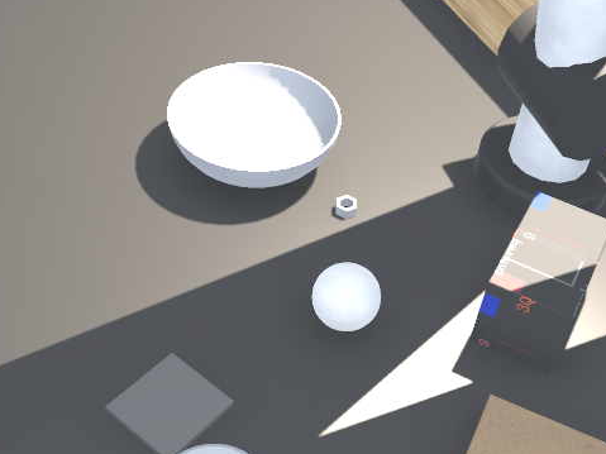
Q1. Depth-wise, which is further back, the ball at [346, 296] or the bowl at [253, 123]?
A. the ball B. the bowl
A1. B.

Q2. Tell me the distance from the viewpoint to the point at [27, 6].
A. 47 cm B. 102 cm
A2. B.

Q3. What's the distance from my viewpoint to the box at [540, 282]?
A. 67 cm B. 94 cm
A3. A.

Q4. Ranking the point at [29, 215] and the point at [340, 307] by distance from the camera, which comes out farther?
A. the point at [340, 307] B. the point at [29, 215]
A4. B.

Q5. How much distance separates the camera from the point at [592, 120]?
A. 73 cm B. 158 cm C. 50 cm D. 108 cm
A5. A.

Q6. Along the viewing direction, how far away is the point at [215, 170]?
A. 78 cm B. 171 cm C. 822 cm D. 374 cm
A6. A.

